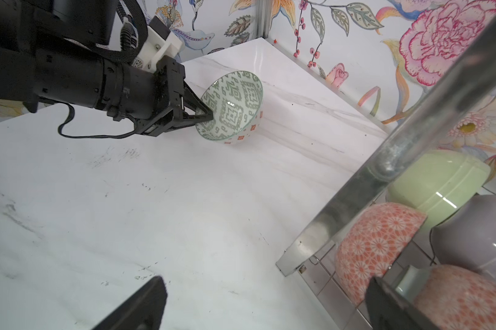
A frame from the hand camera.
What's the distance between the gripper's fingertips and the bowl seen at x=233, y=96? In cm, please. No need to be exact. Answer: 32
